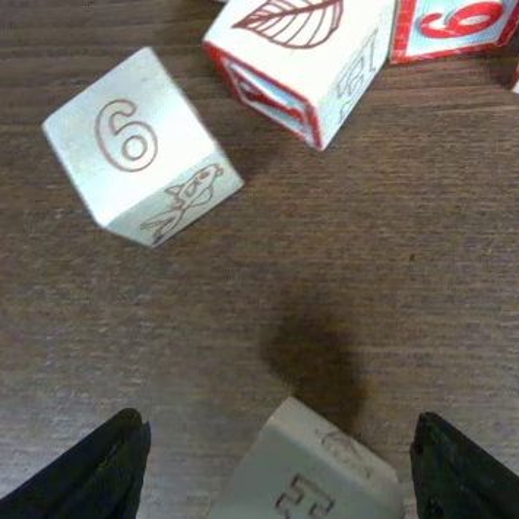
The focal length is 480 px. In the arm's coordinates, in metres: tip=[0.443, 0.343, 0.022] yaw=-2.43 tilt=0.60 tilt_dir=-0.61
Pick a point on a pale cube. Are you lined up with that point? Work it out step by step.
Pale cube: at (152, 173)
Going straight down, the gripper lands at: (275, 435)
Error right in the picture ≈ -0.027 m
Error up in the picture ≈ 0.054 m
Picture right, in the arm's axes = (cos(yaw), sin(yaw)) = (cos(-2.43), sin(-2.43)) = (-0.757, -0.653)
Picture up, in the arm's axes = (-sin(yaw), cos(yaw)) = (0.653, -0.757)
Move = error right × picture right + error up × picture up = -0.027 × (-0.757, -0.653) + 0.054 × (0.653, -0.757) = (0.056, -0.023) m
Target = tip + move = (0.443, 0.343) + (0.056, -0.023) = (0.499, 0.320) m
Length of the move = √(0.056² + (-0.023)²) = 0.061 m
Lined up (within 0.02 m)? 0.061 ≥ 0.02, so no
